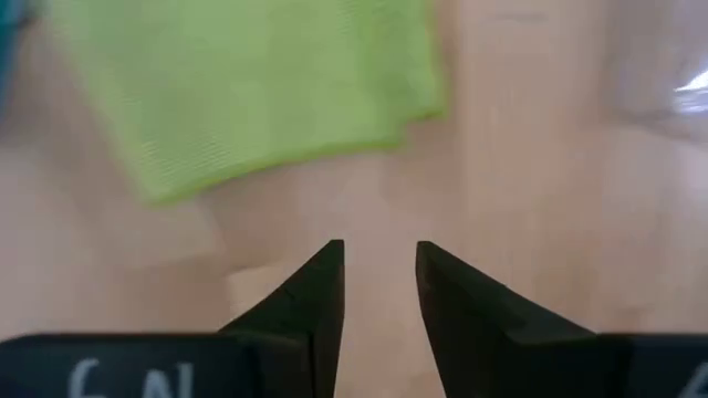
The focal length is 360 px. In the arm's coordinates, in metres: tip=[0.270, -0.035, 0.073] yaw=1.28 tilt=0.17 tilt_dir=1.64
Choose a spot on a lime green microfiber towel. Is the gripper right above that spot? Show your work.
Lime green microfiber towel: pixel (239, 86)
Where the gripper would land: (347, 187)
Offset right in the picture ~ -0.051 m
Offset up in the picture ~ 0.051 m
Picture right, in the arm's axes = (cos(yaw), sin(yaw)) = (cos(1.28), sin(1.28)) = (0.287, 0.958)
Picture up, in the arm's axes = (-sin(yaw), cos(yaw)) = (-0.958, 0.287)
Move = offset right * picture right + offset up * picture up = -0.051 * (0.287, 0.958) + 0.051 * (-0.958, 0.287) = (-0.063, -0.034) m
Target = tip + move = (0.270, -0.035) + (-0.063, -0.034) = (0.207, -0.069) m
Length of the move = sqrt((-0.063)**2 + (-0.034)**2) = 0.072 m
Lined up (within 0.02 m)? 0.072 >= 0.02, so no
